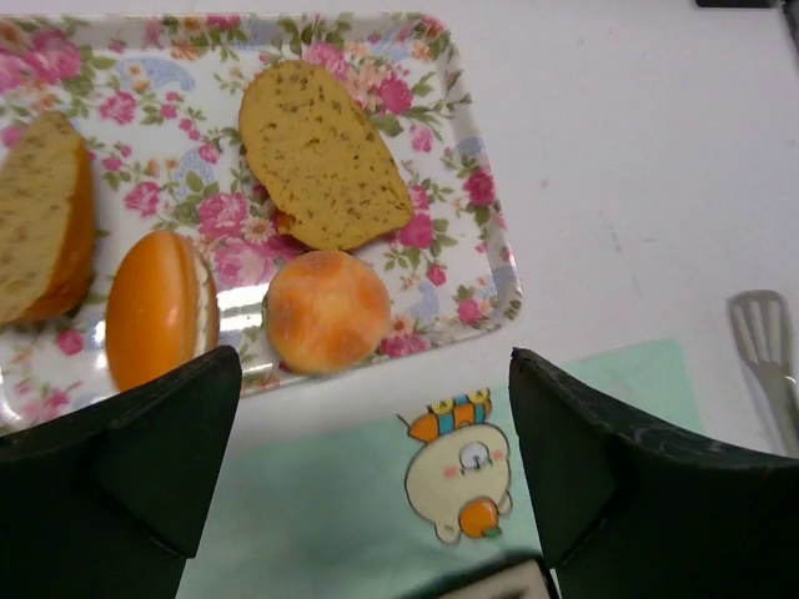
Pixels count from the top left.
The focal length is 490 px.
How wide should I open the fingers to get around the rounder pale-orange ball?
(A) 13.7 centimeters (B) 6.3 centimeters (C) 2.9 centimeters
B

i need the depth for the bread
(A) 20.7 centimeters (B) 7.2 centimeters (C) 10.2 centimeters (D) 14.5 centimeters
A

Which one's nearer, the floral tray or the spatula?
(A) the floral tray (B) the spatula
A

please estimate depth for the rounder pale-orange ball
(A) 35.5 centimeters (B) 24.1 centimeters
B

